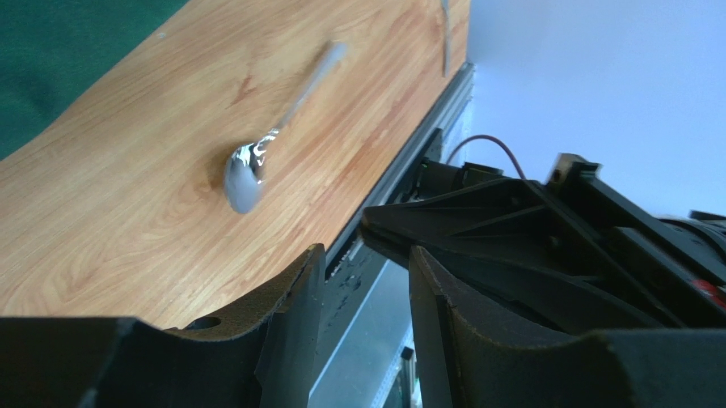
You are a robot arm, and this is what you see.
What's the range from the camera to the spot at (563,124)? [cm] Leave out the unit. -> 73.4
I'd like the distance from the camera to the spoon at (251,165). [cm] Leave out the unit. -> 25.6
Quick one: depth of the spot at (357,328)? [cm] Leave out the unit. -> 53.8
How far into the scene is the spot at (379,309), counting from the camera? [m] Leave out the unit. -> 0.610
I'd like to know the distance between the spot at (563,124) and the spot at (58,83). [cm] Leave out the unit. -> 79.3
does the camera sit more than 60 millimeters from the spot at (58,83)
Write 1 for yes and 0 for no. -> 1
